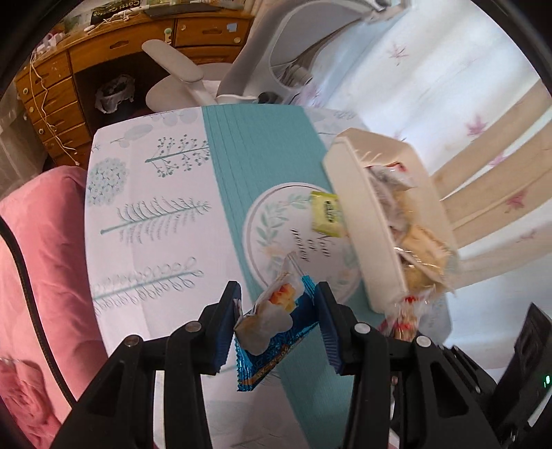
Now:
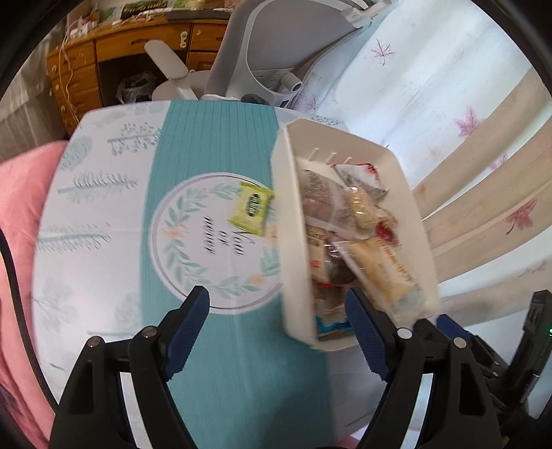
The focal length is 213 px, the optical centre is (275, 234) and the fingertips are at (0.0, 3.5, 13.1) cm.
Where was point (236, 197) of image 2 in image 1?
[309, 205]
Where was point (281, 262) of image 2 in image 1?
[358, 255]
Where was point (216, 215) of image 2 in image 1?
[299, 225]
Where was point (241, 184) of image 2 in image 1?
[312, 193]
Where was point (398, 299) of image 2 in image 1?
[444, 268]
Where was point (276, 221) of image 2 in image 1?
[344, 221]
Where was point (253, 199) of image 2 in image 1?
[326, 206]
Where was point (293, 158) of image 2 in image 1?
[361, 165]
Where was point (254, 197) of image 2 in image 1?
[326, 204]
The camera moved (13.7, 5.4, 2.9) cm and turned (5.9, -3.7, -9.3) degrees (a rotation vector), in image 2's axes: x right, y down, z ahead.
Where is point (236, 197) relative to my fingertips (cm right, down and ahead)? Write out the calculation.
In image 1: (309, 205)
Lens distortion: small
With the camera's turn undone = (309, 205) rotated by (-5.9, 3.7, 9.3) degrees = (325, 234)
Shift in x = 325 − 236 = 89 px
Pixels from centre = 325 − 275 = 50 px
Depth = (focal length × move right − pixels from centre × move ahead) ÷ shift = (213 × 13.7 − 50 × 2.9) ÷ 89 = (2918.1 − 145) ÷ 89 = 2773.1 ÷ 89 = 31.2 cm
Right of the camera = (x − centre x) × depth ÷ focal length = (236 − 275) × 31.2 ÷ 213 = -5.7 cm
Down from the camera = (y − centre y) × depth ÷ focal length = (197 − 234) × 31.2 ÷ 213 = -5.4 cm
From the fingertips = (right, down, depth) − fingertips = (-5.7, -5.4, 31.2) − (0.0, 3.5, 13.1) = (-5.7, -8.9, 18.1) cm
Between the fingers? no
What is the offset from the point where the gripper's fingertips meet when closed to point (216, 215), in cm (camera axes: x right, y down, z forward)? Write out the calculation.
In image 1: (299, 225)
Lens distortion: small
With the camera's turn undone = (299, 225) rotated by (-5.9, 3.7, 9.3) degrees = (312, 252)
Shift in x = 312 − 216 = 96 px
Pixels from centre = 312 − 275 = 37 px
Depth = (focal length × move right − pixels from centre × move ahead) ÷ shift = (213 × 13.7 − 37 × 2.9) ÷ 96 = (2918.1 − 107.3) ÷ 96 = 2810.8 ÷ 96 = 29.3 cm
Right of the camera ≈ -8.3 cm
Down from the camera ≈ -2.7 cm
From the fingertips = (right, down, depth) − fingertips = (-8.3, -2.7, 29.3) − (0.0, 3.5, 13.1) = (-8.3, -6.2, 16.2) cm
Between the fingers? no
